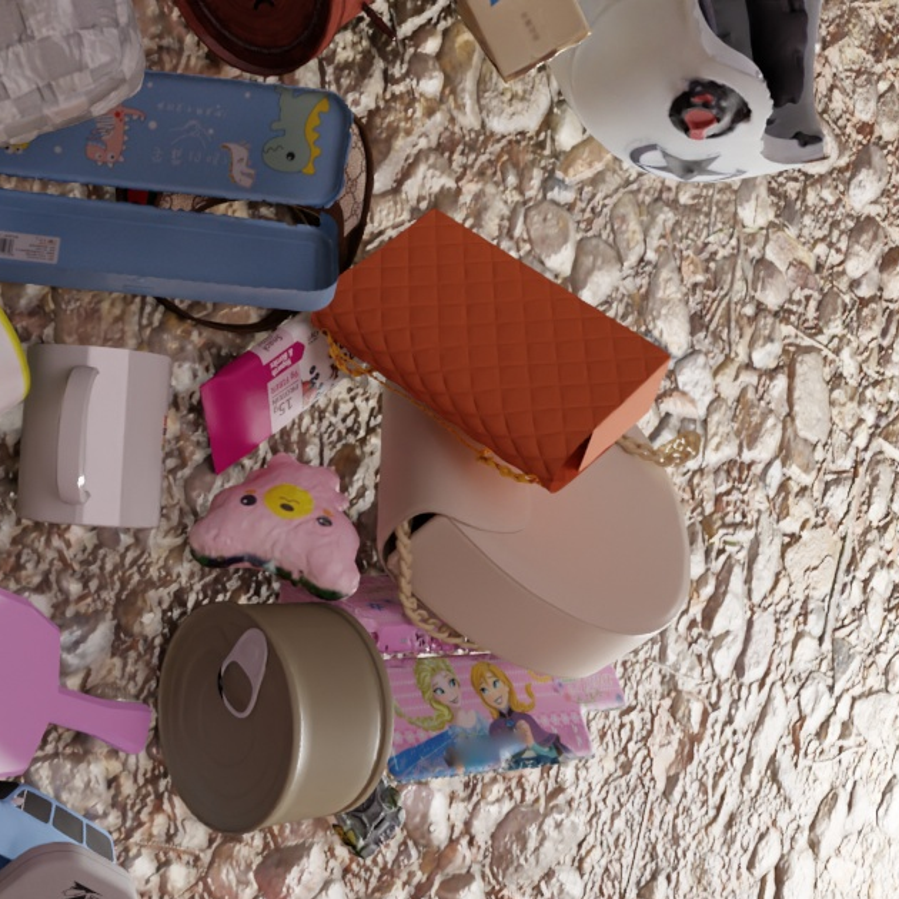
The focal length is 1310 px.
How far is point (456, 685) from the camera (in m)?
0.793
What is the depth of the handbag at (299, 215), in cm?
75.6
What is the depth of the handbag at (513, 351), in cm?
74.9
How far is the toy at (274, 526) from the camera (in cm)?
77.3
